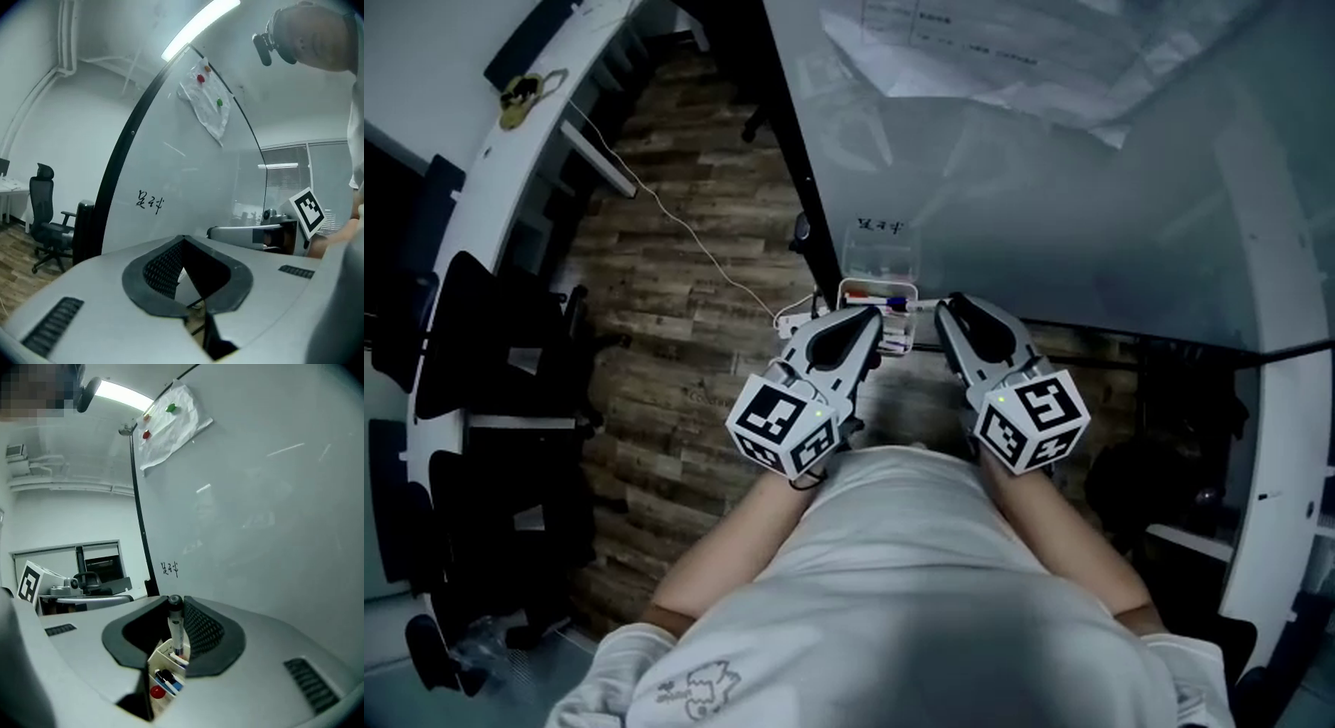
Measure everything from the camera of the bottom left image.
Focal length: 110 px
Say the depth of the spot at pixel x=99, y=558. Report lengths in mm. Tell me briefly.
From where the picture was taken, the spot at pixel x=99, y=558 is about 1828mm away.
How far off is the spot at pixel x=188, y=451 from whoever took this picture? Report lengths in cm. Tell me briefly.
From where the picture was taken, the spot at pixel x=188, y=451 is about 14.9cm away.
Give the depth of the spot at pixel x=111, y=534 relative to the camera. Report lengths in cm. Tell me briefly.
Seen from the camera, the spot at pixel x=111, y=534 lies at a depth of 197.6cm.
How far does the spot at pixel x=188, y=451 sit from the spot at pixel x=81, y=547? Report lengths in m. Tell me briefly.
The spot at pixel x=81, y=547 and the spot at pixel x=188, y=451 are 2.419m apart.
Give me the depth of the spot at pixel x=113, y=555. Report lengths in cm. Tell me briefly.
Relative to the camera, the spot at pixel x=113, y=555 sits at a depth of 205.6cm.
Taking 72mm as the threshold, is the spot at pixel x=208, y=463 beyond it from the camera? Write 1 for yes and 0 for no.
1
